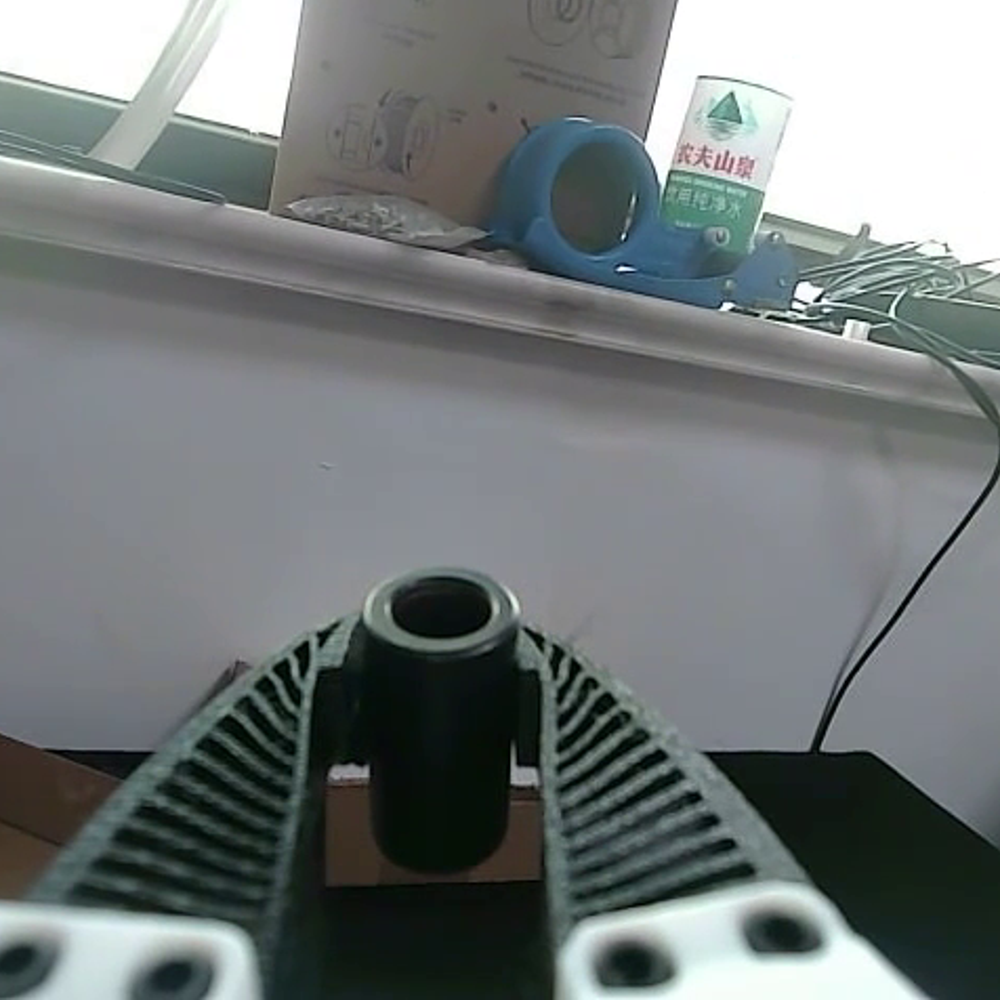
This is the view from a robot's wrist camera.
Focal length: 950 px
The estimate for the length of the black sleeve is 4 centimeters.
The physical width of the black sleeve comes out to 2 centimeters.
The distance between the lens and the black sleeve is 12 centimeters.
